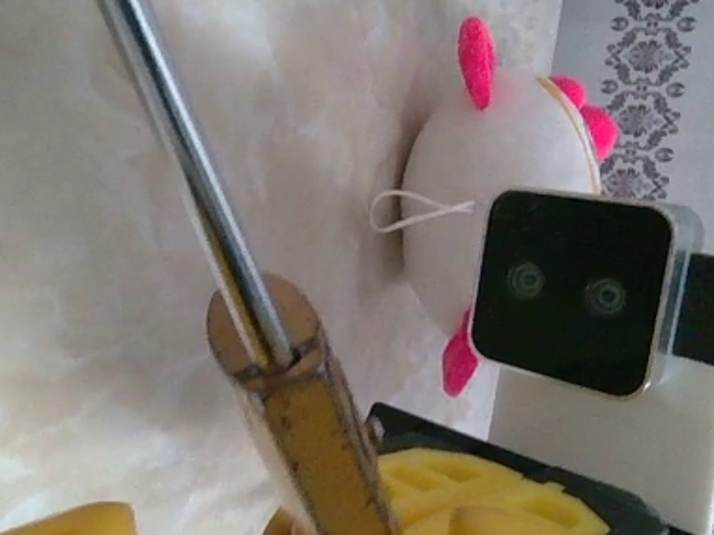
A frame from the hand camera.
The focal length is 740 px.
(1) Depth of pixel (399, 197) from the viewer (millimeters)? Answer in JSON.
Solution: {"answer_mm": 326}
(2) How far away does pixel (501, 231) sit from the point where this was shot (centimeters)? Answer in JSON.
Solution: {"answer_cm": 17.4}
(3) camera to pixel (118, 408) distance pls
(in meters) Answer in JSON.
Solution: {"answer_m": 0.170}
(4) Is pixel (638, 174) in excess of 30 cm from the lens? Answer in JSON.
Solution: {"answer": true}
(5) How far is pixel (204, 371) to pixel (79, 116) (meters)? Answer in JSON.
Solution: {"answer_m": 0.085}
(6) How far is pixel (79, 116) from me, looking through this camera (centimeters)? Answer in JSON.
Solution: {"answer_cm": 14.4}
